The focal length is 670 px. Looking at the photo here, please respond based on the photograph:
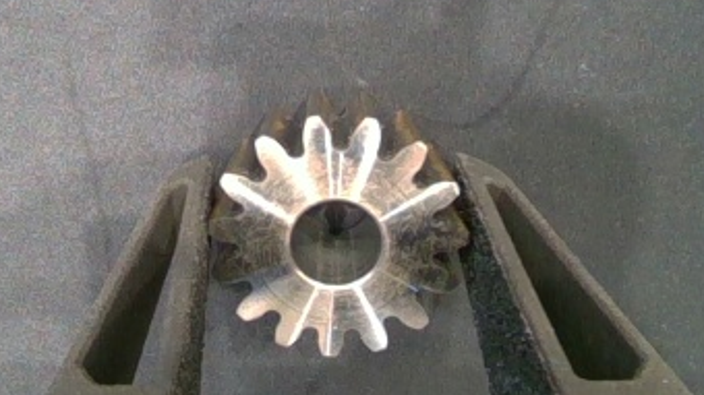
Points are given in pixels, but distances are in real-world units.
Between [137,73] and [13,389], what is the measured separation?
0.08m

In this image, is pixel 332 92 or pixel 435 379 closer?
pixel 332 92

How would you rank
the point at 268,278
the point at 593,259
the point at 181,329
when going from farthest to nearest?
the point at 593,259 > the point at 268,278 > the point at 181,329

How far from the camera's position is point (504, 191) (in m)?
0.11

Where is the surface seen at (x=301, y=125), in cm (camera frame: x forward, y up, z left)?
(12.0, 1.3, 0.9)

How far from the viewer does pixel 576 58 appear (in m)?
0.12

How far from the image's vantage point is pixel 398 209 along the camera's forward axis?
108 mm

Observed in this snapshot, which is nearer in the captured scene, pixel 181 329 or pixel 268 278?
pixel 181 329

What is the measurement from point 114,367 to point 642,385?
61 millimetres

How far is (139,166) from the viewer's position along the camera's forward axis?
0.424ft

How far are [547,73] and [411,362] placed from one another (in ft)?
0.21

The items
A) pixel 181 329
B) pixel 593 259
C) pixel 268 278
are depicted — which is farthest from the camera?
pixel 593 259

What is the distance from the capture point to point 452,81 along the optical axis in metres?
0.12

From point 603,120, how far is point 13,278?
0.12 metres

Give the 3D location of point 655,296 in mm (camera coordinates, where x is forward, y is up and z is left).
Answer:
(140, -20, -59)

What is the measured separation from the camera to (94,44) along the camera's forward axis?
12.2 cm

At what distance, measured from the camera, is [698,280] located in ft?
0.46

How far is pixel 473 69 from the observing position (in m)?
0.12

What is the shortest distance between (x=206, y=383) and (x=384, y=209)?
66 millimetres

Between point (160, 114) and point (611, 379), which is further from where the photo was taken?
point (160, 114)

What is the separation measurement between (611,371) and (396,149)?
0.05m

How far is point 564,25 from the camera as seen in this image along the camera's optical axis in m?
0.12

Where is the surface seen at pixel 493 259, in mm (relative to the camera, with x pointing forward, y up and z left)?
(97, -9, -19)
